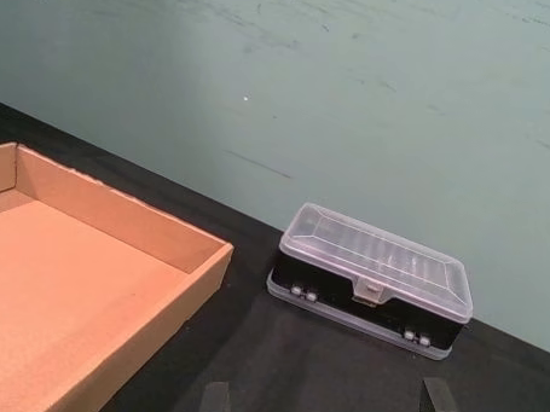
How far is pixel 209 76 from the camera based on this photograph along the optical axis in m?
0.749

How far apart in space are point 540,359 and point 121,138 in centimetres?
71.4

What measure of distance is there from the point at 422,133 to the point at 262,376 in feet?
1.538

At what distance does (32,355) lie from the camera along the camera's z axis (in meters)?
0.257

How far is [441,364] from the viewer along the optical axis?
0.366 m

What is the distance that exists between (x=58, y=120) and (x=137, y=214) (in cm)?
61.4

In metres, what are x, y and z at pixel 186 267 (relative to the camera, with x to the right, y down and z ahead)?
(-0.068, 0.048, 0.368)

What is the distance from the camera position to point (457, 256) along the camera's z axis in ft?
2.280

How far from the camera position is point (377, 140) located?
0.685 meters

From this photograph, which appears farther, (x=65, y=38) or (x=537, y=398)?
(x=65, y=38)

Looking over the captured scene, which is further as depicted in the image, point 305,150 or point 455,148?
point 305,150

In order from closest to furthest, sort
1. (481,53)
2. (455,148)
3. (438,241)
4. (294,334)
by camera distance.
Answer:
(294,334)
(481,53)
(455,148)
(438,241)

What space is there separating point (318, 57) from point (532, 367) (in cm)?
47.8

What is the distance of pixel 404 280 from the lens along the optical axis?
0.365 m

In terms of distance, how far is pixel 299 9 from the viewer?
0.671 meters

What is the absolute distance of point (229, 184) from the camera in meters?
0.796

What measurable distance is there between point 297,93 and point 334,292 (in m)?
0.415

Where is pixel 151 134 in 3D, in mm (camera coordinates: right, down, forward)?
(-208, -120, 822)

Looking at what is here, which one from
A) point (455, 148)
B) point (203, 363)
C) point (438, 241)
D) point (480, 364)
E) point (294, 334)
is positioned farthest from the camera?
point (438, 241)

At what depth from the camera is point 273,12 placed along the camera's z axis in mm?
686

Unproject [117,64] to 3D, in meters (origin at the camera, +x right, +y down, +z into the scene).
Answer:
(-0.257, -0.231, 0.802)

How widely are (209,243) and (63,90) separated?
2.107ft
